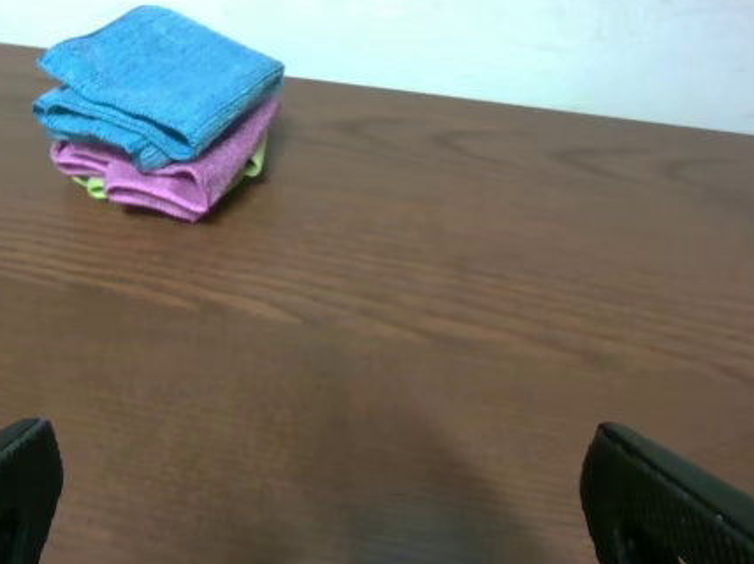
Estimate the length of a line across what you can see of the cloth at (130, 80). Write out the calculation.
Physical span: about 13.1 cm
Opposite edges: (47, 49), (234, 120)
Span in the image = sqrt((234 - 47)^2 + (120 - 49)^2) = 200 px
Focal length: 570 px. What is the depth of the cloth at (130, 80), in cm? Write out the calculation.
Depth = focal length * physical span / span in the image = 570 * 13.1 / 200 = 37.3 cm
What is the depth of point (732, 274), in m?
0.395
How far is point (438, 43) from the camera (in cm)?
58.6
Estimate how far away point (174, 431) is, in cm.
26.8
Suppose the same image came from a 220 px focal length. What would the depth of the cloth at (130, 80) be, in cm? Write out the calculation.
Depth = focal length * physical span / span in the image = 220 * 13.1 / 200 = 14.4 cm
